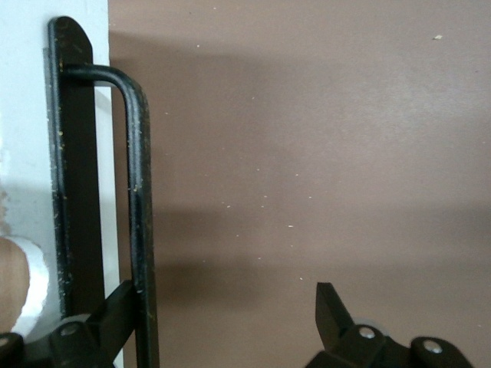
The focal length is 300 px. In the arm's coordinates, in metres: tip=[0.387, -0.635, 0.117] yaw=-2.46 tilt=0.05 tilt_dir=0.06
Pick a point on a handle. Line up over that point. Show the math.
Handle: pixel (138, 207)
Going straight down, the gripper lands at: (243, 243)
Gap right in the picture: about -0.036 m
Gap up in the picture: about 0.055 m
Picture right, in the arm's axes = (cos(yaw), sin(yaw)) = (cos(-2.46), sin(-2.46)) = (-0.777, -0.630)
Picture up, in the arm's axes = (-sin(yaw), cos(yaw)) = (0.630, -0.777)
Move = gap right * picture right + gap up * picture up = -0.036 * (-0.777, -0.630) + 0.055 * (0.630, -0.777) = (0.063, -0.020) m
Target = tip + move = (0.387, -0.635) + (0.063, -0.020) = (0.450, -0.655) m
Distance to move = sqrt(0.063^2 + (-0.020)^2) = 0.066 m
Lined up before the move (within 0.02 m)? 0.066 >= 0.02, so no
